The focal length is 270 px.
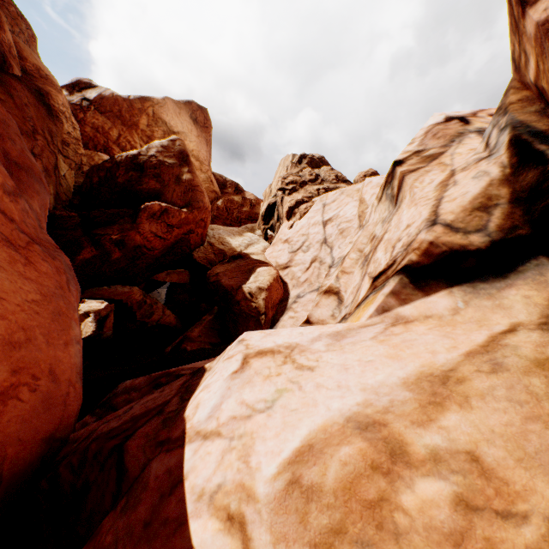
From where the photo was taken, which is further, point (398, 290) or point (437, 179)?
point (437, 179)

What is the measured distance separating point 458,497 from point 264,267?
20211mm

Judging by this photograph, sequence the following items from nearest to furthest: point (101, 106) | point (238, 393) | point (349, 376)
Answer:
point (349, 376) < point (238, 393) < point (101, 106)

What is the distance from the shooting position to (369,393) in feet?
12.1

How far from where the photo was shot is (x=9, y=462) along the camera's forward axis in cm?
523

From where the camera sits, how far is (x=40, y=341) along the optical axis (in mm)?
6523

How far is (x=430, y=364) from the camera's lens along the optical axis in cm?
379

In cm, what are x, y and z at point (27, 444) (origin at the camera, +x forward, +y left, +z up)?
(568, 510, -352)

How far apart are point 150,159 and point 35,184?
1599cm

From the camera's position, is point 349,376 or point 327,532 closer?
point 327,532

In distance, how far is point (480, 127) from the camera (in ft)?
25.1

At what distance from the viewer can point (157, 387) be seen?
9.00 meters

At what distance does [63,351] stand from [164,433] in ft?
15.1

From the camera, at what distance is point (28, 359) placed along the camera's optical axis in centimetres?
613

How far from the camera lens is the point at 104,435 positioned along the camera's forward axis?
17.5ft

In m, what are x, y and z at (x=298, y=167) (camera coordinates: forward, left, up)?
(38.78, -3.45, 15.09)

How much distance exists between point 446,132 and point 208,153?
4054 cm

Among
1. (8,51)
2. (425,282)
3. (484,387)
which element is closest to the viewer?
(484,387)

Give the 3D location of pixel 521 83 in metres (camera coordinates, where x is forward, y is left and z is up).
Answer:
(5.83, -5.25, 4.05)

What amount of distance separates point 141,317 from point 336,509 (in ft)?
78.9

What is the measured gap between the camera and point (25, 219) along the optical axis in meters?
7.42

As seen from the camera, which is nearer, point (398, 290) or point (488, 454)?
point (488, 454)

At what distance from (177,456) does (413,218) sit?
242 inches
